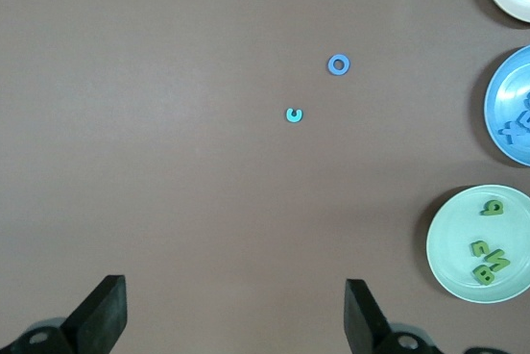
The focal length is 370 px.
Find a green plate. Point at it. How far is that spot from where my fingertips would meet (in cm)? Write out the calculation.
Where the fingertips would meet: at (236, 297), depth ≈ 16.4 cm
Green plate: at (490, 234), depth ≈ 61.7 cm
Forward = object depth − fingertip depth = 61.7 − 16.4 = 45.3 cm
Right of the fingertips ≈ 39.6 cm
Down from the fingertips ≈ 6.8 cm
Straight-line distance = √(forward² + right² + down²) = √(45.3² + 39.6² + 6.8²) = 60.6 cm
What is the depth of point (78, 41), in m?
0.624
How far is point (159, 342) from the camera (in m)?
0.666
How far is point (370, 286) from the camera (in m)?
0.640
